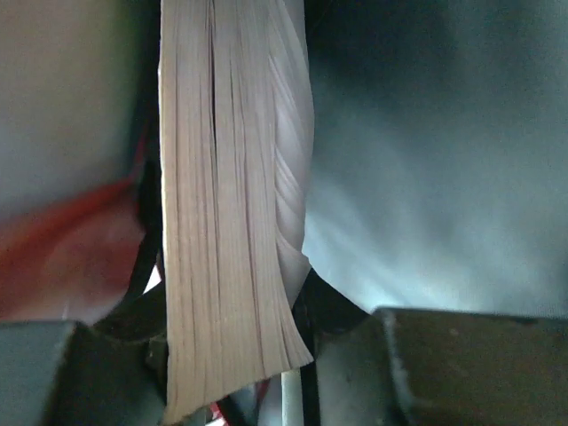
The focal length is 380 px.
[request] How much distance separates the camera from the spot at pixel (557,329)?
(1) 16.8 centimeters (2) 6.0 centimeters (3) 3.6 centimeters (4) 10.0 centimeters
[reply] (3)
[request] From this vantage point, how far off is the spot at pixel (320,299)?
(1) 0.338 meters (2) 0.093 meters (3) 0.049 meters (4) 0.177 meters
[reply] (2)
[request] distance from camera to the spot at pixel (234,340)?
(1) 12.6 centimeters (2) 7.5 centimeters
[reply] (2)
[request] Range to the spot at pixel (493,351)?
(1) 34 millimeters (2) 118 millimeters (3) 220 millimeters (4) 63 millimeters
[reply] (1)
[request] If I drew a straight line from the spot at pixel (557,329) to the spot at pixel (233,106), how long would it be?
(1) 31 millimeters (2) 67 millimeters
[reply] (2)
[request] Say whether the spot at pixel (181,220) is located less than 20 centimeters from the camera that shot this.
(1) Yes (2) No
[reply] (1)
